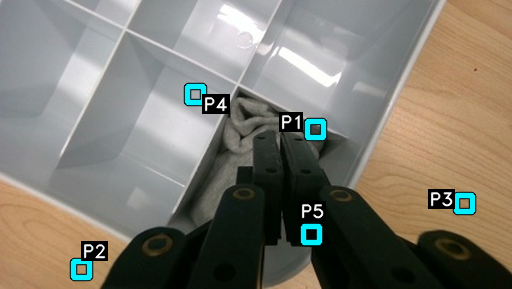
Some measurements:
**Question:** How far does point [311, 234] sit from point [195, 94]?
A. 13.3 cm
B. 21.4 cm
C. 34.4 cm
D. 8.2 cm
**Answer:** A.

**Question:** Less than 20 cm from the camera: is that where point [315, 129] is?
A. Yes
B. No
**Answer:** A.

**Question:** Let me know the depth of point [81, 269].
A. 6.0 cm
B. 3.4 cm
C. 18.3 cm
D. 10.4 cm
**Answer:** C.

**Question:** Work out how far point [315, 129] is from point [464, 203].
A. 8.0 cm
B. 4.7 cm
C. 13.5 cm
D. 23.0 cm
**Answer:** C.

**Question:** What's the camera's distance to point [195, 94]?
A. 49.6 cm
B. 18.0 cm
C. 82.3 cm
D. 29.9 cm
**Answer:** B.

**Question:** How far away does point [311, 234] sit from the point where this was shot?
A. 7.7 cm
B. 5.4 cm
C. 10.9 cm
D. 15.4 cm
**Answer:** A.

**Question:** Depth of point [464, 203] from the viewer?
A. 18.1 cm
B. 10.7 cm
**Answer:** A.

